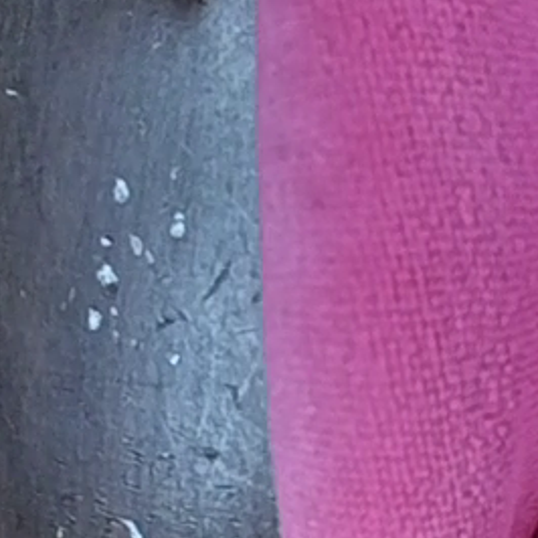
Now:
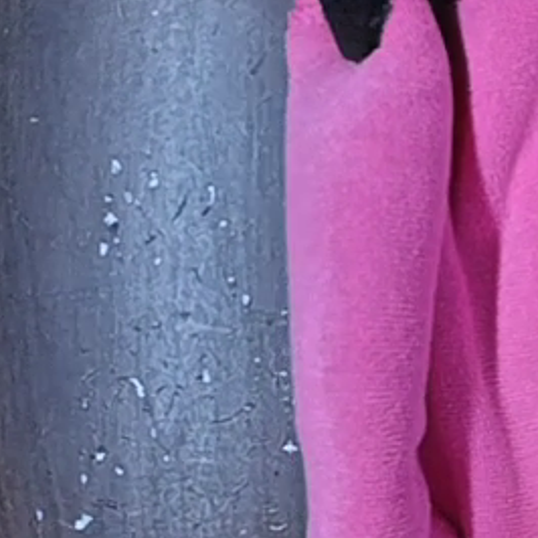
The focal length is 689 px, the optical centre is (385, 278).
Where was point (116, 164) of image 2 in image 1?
[122, 187]
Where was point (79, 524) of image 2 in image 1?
out of view
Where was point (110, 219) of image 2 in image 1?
[106, 275]
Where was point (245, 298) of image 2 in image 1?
hidden
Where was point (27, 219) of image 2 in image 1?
out of view
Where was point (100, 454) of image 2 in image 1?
out of view
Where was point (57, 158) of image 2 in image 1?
[37, 160]
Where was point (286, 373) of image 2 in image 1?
out of view
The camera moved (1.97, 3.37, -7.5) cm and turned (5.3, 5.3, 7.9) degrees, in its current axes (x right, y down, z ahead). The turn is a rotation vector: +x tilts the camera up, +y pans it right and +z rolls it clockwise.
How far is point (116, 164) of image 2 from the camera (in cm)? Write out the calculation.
Match in image 1: (122, 187)
Lens distortion: too large to triangulate
Estimated depth ≈ 18.3 cm
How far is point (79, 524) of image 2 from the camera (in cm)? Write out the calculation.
Match in image 1: out of view, so can't triangulate
Estimated depth ≈ 18.2 cm
